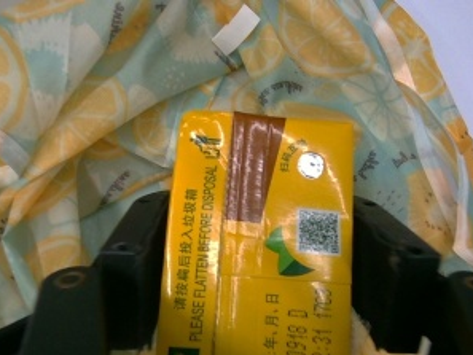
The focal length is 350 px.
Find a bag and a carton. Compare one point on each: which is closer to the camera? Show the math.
Bag: pixel (64, 120), depth ≈ 13.0 cm
Carton: pixel (263, 263), depth ≈ 7.2 cm
Comparison: 7.2 < 13.0
Closer: carton
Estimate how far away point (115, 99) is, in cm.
13.5
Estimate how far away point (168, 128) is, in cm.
16.0
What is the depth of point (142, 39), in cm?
13.8
